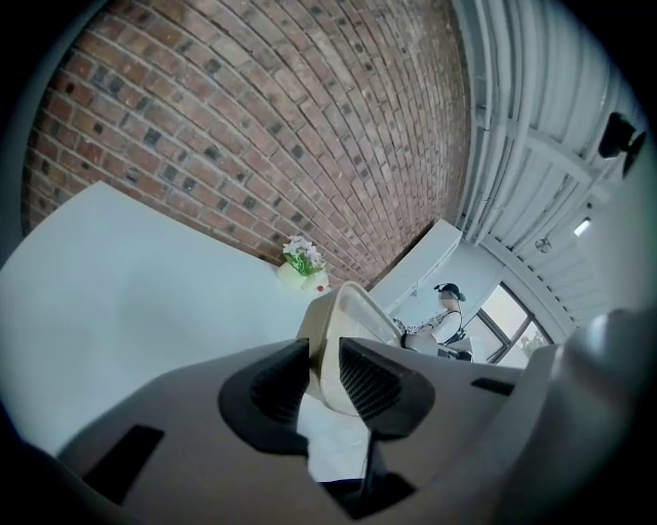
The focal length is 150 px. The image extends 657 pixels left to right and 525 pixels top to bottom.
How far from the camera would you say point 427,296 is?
6.564ft

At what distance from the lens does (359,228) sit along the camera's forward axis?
2.748 feet

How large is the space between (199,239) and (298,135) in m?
0.432

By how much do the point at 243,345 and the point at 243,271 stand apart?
250 mm

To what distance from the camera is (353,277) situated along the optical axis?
1.185m

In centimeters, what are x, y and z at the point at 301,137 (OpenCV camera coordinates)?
(-7.7, -39.3, 40.2)

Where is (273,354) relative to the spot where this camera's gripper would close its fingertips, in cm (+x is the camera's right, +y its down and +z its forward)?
(-3.9, 0.0, -2.8)

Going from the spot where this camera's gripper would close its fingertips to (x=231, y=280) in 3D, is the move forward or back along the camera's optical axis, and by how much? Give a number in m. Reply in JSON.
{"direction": "forward", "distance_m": 0.275}

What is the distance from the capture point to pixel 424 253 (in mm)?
1244

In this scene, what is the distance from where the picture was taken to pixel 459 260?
1.942 m

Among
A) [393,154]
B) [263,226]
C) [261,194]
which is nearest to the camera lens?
[261,194]

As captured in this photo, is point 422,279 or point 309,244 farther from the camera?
point 422,279

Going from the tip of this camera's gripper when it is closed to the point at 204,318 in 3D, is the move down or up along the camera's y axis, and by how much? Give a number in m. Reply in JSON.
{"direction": "down", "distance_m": 0.051}

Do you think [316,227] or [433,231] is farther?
[433,231]

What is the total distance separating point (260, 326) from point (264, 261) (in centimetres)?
31.7

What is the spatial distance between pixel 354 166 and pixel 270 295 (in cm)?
58.6

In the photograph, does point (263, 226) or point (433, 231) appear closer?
point (263, 226)

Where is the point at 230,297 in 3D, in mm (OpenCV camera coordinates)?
(-232, 83, 339)

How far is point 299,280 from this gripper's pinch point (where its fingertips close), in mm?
509

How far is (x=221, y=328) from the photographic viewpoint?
0.258m

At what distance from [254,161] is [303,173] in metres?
0.170

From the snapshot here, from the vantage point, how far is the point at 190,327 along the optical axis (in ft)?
0.684

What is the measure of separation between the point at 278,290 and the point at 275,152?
1.493ft

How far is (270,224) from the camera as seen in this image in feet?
1.806

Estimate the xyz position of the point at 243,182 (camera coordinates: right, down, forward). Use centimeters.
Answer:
(-24.9, -24.9, 40.7)

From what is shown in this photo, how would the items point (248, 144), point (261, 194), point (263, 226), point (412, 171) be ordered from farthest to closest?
point (412, 171) > point (263, 226) > point (261, 194) > point (248, 144)

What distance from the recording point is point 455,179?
1.085m
